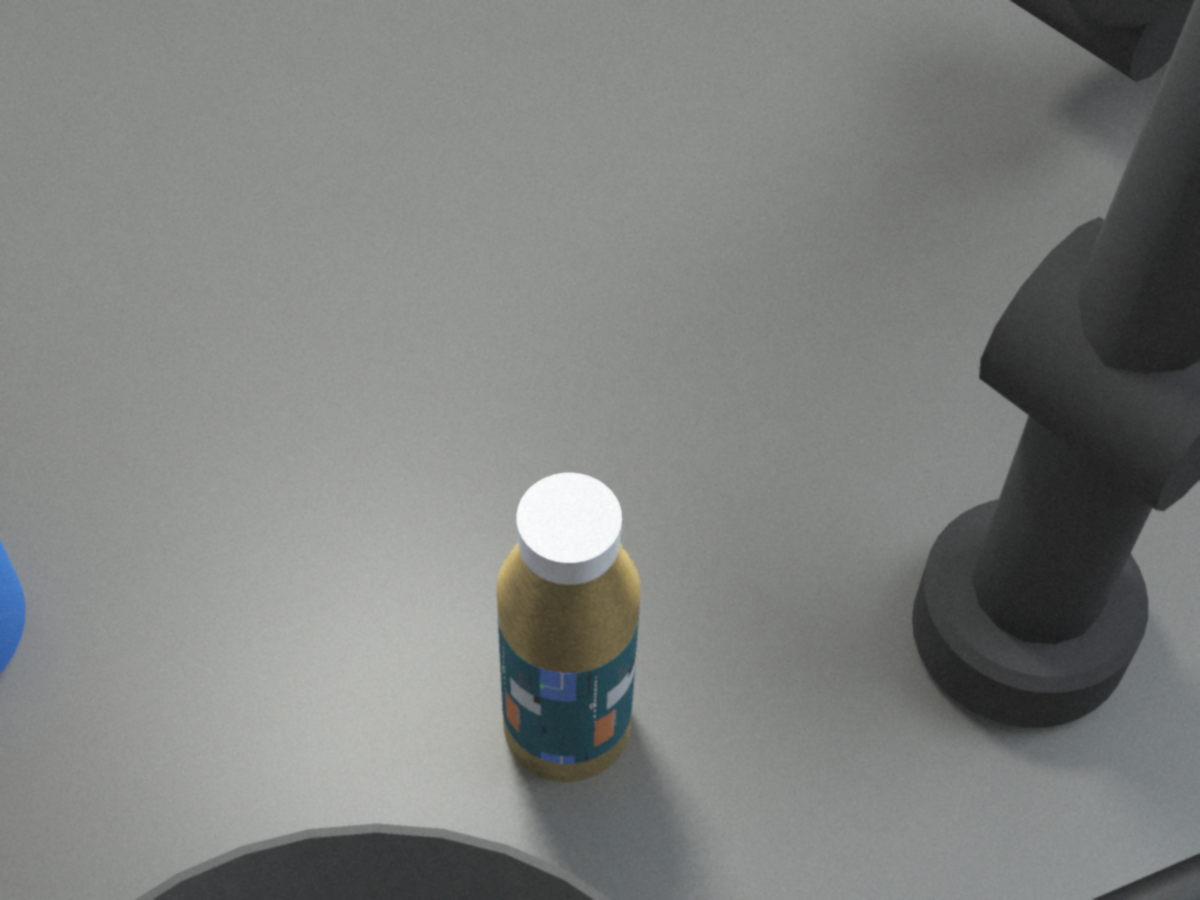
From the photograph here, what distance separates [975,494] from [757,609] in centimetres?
9.8

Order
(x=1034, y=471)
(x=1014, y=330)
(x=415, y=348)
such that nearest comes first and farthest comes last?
(x=1014, y=330) < (x=1034, y=471) < (x=415, y=348)

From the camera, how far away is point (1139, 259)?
50.6 cm

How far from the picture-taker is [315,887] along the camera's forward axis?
2.008ft

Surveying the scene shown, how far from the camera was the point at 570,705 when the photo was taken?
615mm

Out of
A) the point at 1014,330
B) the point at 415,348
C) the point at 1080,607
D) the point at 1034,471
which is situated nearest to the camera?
the point at 1014,330

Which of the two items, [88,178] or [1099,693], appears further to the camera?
[88,178]

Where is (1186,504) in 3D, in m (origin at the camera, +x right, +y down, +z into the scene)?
(0.220, 0.020, 0.731)

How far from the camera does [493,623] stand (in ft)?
2.287

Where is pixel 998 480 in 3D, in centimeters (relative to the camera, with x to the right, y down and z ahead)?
(15.0, 1.2, 73.5)

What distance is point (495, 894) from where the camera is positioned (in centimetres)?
60.9

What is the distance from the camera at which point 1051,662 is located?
0.653 m

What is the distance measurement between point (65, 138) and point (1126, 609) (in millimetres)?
472

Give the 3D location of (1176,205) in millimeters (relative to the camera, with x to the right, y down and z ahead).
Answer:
(144, -61, 486)

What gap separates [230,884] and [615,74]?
404 millimetres

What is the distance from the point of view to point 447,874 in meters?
0.610

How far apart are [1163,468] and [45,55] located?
0.534m

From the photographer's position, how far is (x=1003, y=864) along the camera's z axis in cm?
65.1

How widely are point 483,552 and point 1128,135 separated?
1.118 ft

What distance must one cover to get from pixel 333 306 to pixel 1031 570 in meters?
0.302

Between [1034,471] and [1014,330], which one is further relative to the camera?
[1034,471]

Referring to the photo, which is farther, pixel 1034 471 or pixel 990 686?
pixel 990 686

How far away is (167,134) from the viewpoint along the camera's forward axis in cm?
82.3
